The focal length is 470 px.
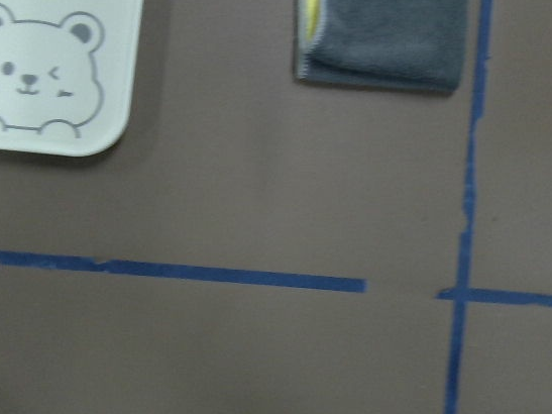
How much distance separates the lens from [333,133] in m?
0.352

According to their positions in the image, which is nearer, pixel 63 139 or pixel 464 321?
pixel 63 139

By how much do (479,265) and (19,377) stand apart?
34.8cm

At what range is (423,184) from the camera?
1.174 feet

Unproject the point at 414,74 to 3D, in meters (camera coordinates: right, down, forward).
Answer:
(0.103, -0.099, 0.349)

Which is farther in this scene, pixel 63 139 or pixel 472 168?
pixel 472 168

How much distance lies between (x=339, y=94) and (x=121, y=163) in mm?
169

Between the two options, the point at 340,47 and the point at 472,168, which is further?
the point at 472,168

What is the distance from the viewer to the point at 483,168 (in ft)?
1.191

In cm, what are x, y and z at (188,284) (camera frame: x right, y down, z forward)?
(-6.4, 5.6, 33.9)

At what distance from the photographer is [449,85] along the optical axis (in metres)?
0.357

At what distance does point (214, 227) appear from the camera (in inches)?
13.45

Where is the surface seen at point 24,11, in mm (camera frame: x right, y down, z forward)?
(-180, -140, 329)

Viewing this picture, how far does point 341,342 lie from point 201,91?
214mm

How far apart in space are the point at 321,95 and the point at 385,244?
123 mm

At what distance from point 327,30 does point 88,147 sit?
0.190 meters

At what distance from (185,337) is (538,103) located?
1.069 ft

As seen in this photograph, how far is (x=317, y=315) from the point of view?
1.142 feet

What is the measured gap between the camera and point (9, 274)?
328 millimetres

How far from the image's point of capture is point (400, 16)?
0.347 m

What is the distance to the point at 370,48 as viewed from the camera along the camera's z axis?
343 mm
